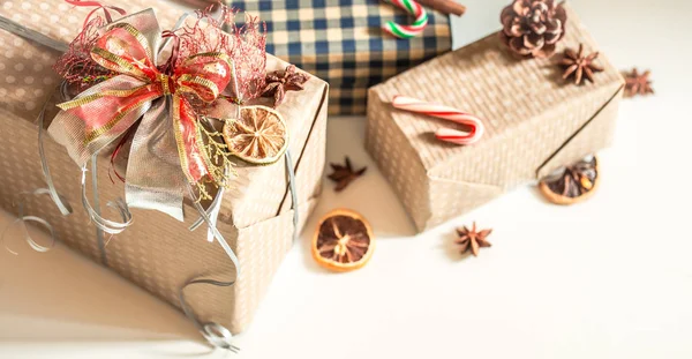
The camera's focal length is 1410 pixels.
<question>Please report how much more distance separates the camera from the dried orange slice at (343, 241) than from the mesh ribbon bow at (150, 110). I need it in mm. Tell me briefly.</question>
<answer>About 161 mm further away.</answer>
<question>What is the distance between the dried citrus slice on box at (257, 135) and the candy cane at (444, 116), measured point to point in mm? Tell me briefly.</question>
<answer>About 185 mm apart.</answer>
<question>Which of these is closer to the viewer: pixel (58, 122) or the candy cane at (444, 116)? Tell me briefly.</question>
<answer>Pixel (58, 122) is nearer the lens.</answer>
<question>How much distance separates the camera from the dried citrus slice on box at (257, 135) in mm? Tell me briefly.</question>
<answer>962 mm, roughly.</answer>
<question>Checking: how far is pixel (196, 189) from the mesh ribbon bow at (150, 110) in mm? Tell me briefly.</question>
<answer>About 62 mm, straight-line.</answer>
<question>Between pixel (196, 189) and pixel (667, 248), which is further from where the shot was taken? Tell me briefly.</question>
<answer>Pixel (667, 248) is further away.</answer>
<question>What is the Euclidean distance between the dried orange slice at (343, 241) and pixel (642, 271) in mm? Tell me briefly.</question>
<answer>I'd say 238 mm.</answer>
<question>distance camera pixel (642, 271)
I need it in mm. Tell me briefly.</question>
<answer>Maybe 1114 mm.</answer>
